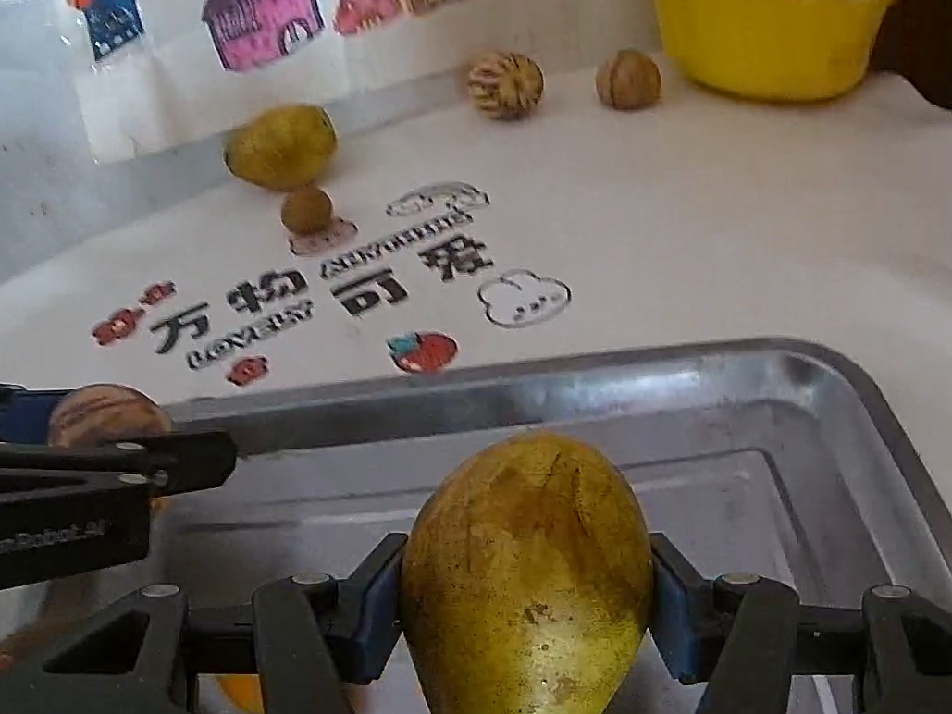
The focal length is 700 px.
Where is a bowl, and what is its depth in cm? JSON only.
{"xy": [736, 35], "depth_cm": 42.0}
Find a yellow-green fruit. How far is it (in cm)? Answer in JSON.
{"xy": [525, 570], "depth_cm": 10.8}
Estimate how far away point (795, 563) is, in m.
0.194
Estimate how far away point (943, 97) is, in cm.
62.4
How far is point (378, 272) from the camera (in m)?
0.337
